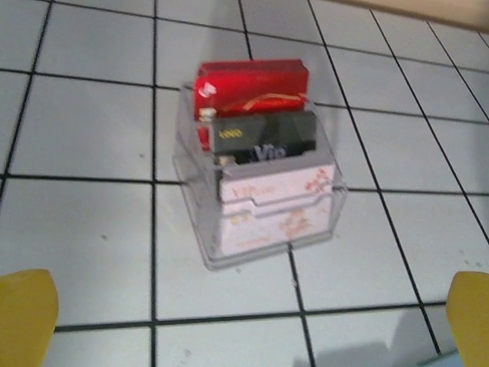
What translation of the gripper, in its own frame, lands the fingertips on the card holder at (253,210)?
0.3 centimetres to the right / 8.4 centimetres down / 15.1 centimetres forward
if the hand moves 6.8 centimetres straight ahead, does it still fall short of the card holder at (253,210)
yes
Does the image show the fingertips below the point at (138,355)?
no
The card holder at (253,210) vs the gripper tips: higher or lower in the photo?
higher
